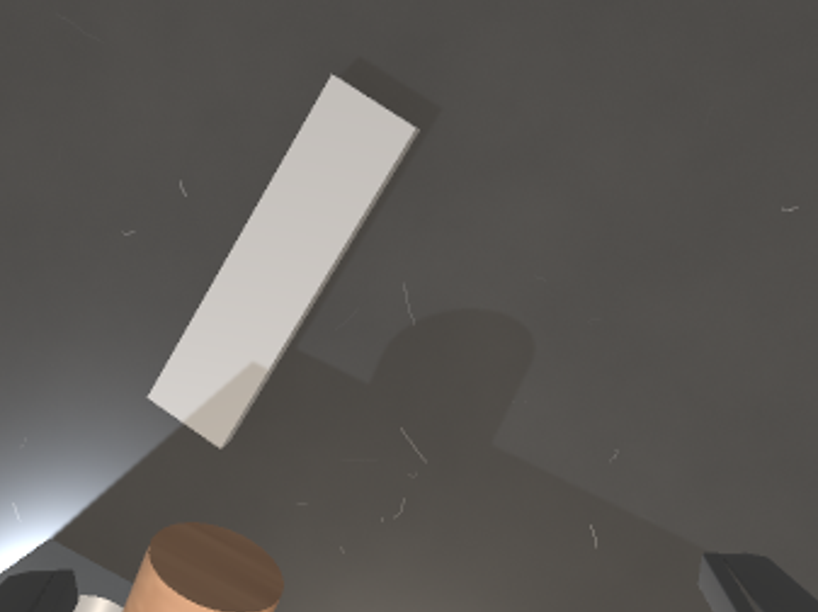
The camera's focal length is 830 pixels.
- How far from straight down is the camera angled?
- 13°
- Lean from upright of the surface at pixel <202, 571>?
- 0°
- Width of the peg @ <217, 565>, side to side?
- 3.5 centimeters
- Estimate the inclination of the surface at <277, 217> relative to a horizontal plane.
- 0°
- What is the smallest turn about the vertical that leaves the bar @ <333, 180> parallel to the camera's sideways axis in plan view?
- 58°
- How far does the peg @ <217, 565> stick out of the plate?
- 6.0 centimeters
